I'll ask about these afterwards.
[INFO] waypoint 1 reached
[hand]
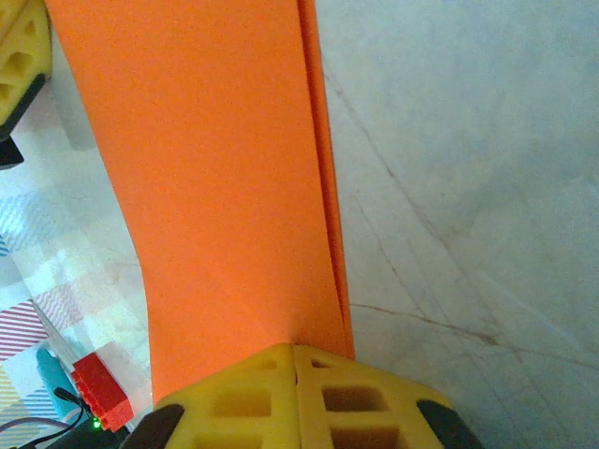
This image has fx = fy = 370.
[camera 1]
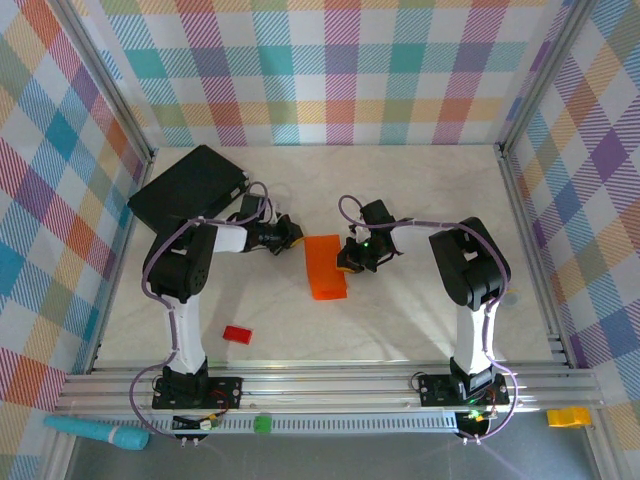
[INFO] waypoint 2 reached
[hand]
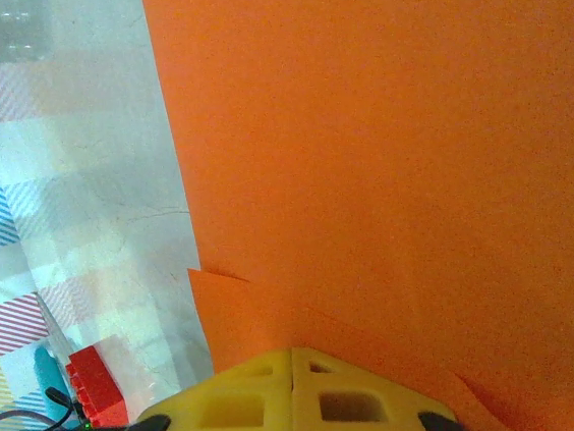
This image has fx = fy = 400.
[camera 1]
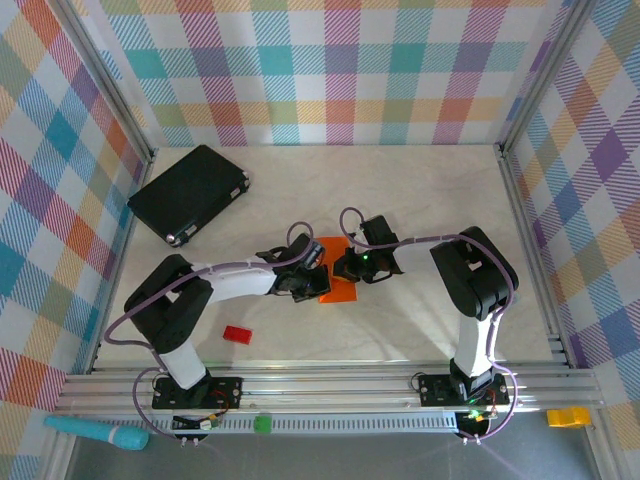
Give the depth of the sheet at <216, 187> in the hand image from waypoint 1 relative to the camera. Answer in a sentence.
The depth of the sheet at <216, 187> in the hand image from waypoint 1 is 7.6 cm.

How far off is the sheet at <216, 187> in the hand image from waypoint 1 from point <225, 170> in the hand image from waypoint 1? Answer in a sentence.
The real-world distance between point <225, 170> in the hand image from waypoint 1 and the sheet at <216, 187> in the hand image from waypoint 1 is approximately 0.6 cm.

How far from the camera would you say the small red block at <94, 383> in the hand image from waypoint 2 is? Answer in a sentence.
The picture puts the small red block at <94, 383> in the hand image from waypoint 2 at a depth of 29.3 cm.

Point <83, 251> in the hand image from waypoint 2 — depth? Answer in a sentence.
The range from the camera to point <83, 251> in the hand image from waypoint 2 is 23.5 cm.

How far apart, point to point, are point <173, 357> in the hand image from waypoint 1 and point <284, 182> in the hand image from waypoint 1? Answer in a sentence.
The 3D distance between point <173, 357> in the hand image from waypoint 1 and point <284, 182> in the hand image from waypoint 1 comes to 11.6 cm.

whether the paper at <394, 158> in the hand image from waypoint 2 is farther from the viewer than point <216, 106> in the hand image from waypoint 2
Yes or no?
No

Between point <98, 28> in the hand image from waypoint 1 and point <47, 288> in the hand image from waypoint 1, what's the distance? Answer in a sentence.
The vector from point <98, 28> in the hand image from waypoint 1 to point <47, 288> in the hand image from waypoint 1 has a length of 36.0 cm.

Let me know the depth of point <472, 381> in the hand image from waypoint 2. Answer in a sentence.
Relative to the camera, point <472, 381> in the hand image from waypoint 2 sits at a depth of 6.0 cm.

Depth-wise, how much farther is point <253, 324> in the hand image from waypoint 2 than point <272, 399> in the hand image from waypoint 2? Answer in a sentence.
The front-to-back separation from point <272, 399> in the hand image from waypoint 2 back to point <253, 324> in the hand image from waypoint 2 is 3.5 cm.

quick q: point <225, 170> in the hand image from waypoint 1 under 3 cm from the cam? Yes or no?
No

